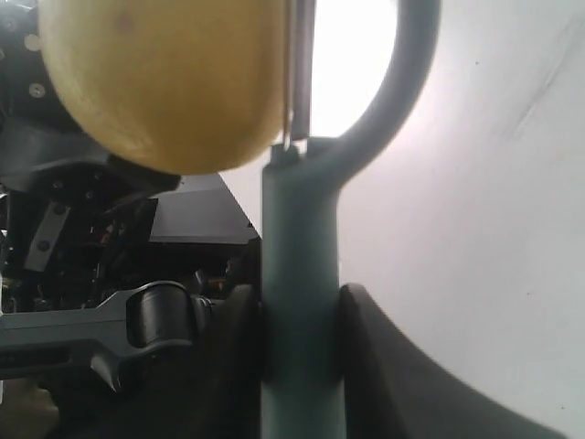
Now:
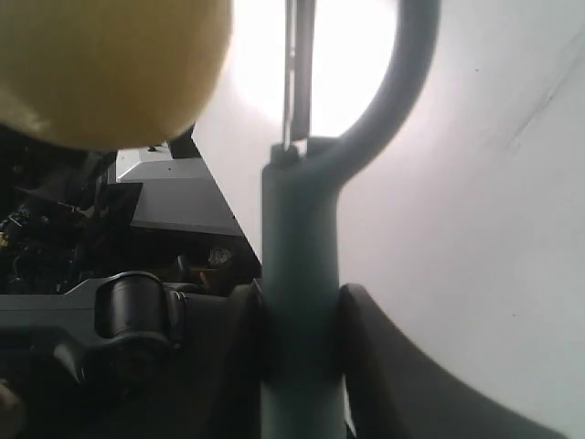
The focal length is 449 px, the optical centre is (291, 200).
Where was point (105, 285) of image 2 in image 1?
[134, 296]
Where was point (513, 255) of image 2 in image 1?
[525, 238]
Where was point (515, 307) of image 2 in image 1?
[531, 288]
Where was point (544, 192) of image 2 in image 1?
[550, 175]
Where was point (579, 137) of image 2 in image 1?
[579, 120]
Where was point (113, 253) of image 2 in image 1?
[134, 270]
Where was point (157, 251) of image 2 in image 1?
[176, 265]
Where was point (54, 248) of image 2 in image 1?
[77, 268]
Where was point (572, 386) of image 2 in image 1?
out of view
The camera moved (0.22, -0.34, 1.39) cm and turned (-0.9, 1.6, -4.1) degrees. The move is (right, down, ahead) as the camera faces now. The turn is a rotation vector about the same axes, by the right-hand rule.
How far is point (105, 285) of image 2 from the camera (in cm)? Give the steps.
Match in image 1: (134, 296)
Lens distortion: small
Corrected for the turn = (134, 296) rotated by (0.9, -1.6, 4.1) degrees = (114, 278)
Shift in x = 114 - 105 = 9 px, too small to triangulate
Depth ≈ 44.1 cm
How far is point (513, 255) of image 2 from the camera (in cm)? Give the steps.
Match in image 1: (525, 238)
Lens distortion: small
Corrected for the turn = (525, 238) rotated by (0.9, -1.6, 4.1) degrees = (506, 246)
Shift in y = 246 - 255 = -9 px, too small to triangulate
Depth ≈ 25.9 cm
